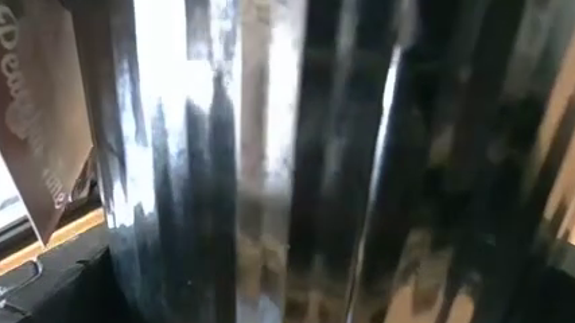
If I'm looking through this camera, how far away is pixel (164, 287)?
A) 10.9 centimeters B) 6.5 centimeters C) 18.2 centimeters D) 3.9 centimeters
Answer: B
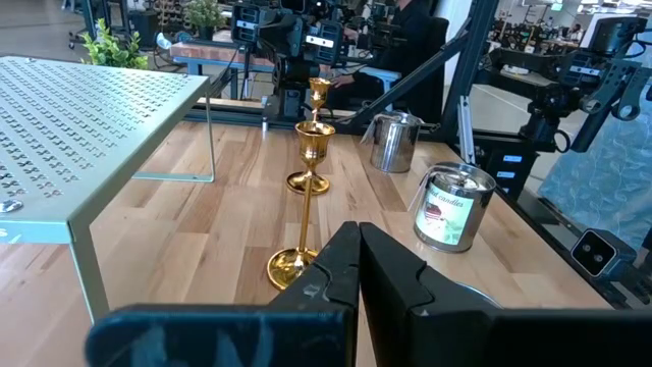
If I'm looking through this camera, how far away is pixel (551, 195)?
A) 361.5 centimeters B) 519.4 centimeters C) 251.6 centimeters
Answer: C
